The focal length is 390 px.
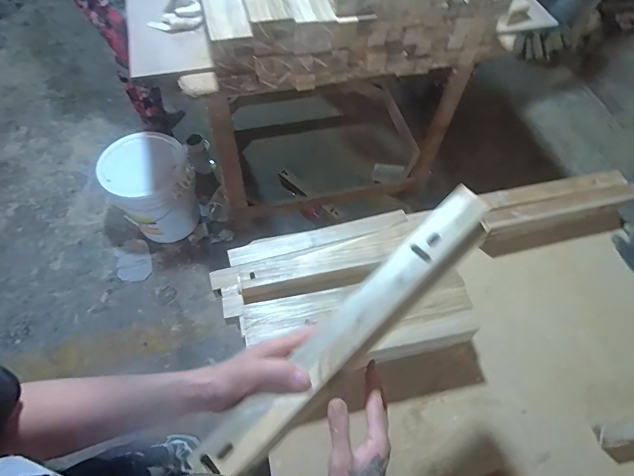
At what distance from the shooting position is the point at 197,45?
1.144 meters

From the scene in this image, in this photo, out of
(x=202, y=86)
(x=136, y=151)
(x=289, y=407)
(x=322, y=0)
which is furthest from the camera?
(x=136, y=151)

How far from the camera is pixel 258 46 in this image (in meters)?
0.882

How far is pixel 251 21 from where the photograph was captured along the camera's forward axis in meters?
0.824

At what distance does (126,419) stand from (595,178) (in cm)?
118.7

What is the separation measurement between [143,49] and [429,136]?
1.031m

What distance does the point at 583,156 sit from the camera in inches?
88.34

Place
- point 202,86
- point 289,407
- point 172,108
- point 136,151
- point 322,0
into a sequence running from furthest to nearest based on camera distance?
1. point 172,108
2. point 136,151
3. point 202,86
4. point 322,0
5. point 289,407

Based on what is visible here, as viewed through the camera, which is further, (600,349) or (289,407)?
(600,349)

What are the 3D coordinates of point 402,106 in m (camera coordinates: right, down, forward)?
(0.513, -0.782, 2.320)

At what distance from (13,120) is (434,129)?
2248 millimetres

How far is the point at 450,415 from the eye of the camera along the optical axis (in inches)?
31.48

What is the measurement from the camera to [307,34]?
862mm

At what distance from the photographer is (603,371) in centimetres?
87.1

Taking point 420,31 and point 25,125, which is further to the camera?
point 25,125

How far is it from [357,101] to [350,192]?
1.843ft

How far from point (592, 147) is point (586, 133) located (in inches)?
3.59

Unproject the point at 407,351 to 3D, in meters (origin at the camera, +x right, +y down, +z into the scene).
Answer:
(0.177, 0.221, 0.761)

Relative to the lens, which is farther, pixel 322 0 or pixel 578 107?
pixel 578 107

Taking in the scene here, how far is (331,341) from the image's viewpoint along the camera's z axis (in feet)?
1.451

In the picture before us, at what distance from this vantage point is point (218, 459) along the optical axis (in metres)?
0.400

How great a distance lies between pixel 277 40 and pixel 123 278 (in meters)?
1.254

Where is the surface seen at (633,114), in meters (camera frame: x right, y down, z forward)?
(1.776, -0.691, 2.153)
